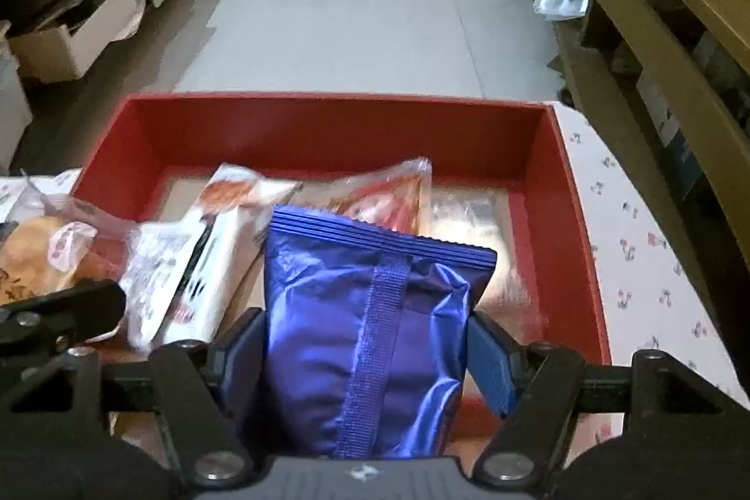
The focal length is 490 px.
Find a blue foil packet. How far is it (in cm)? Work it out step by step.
Pixel: (367, 308)
Opposite edges: (269, 323), (465, 367)
Span in the image = √((465 − 269)² + (367 − 323)²) = 201 px
True span ≈ 5.7 cm
Distance = focal length × true span ÷ span in the image = 490 × 5.7 ÷ 201 = 13.9 cm
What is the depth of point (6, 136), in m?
0.55
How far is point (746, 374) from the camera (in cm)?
34.5
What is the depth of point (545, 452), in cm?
5.8
